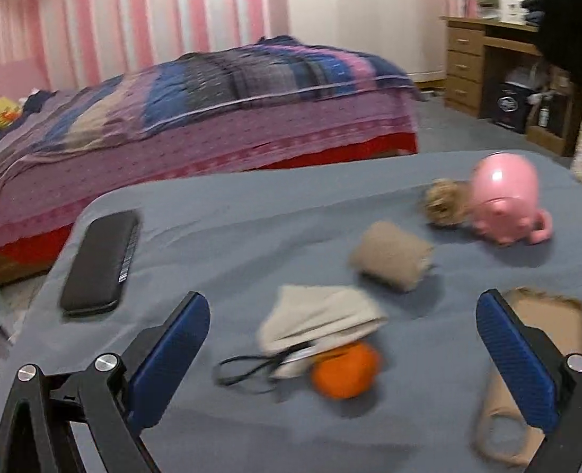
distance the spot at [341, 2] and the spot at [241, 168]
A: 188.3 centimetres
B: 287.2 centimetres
A
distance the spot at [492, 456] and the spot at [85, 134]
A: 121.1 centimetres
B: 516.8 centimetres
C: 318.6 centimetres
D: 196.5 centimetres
A
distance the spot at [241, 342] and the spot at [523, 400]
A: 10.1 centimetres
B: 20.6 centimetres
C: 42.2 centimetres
B
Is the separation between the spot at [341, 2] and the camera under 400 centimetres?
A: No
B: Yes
B
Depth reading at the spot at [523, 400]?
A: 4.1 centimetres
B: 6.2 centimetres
B
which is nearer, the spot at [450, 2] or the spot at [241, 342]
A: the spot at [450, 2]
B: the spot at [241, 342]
B
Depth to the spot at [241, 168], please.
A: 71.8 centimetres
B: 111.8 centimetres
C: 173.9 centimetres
B
